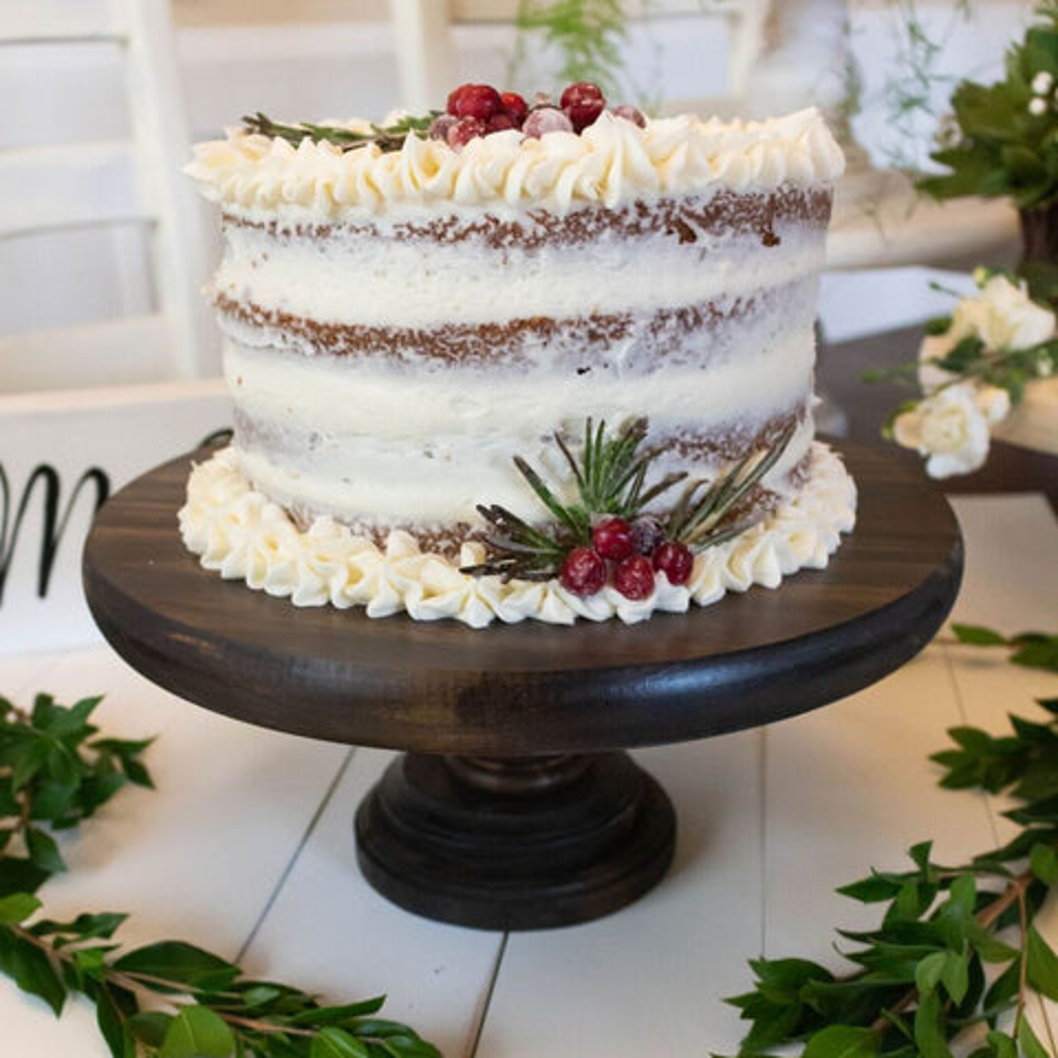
Side to side, the width of the cake at column 519, row 358 is about 8.1 inches.
In the real world, the longest dimension of the cake stand at column 521, row 695 is about 10.9 inches.
A string stretched from the cake at column 519, row 358 to the cake stand at column 521, row 695 would measure 4.9 inches.
The distance between the lens and the cake stand at column 521, row 695 is 28.6 inches.
